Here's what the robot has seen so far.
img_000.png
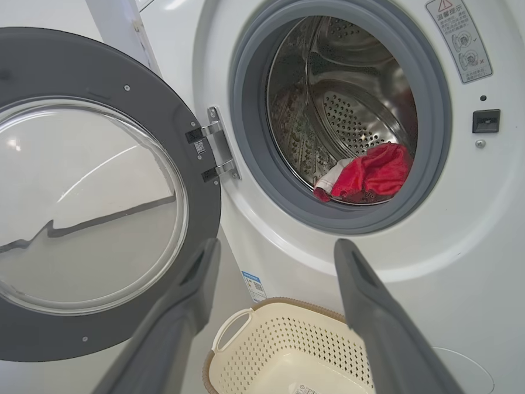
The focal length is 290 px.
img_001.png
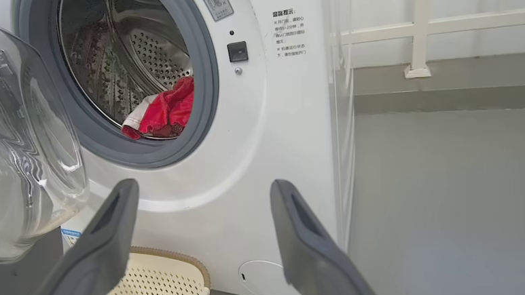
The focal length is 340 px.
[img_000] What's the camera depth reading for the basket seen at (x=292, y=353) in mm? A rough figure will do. 579
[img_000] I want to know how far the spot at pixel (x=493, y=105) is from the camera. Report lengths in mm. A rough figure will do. 243
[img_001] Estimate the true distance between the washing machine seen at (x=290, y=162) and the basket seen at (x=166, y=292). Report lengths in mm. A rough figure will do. 357
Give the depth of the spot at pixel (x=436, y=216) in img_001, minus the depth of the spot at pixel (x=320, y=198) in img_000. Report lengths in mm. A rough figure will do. 224
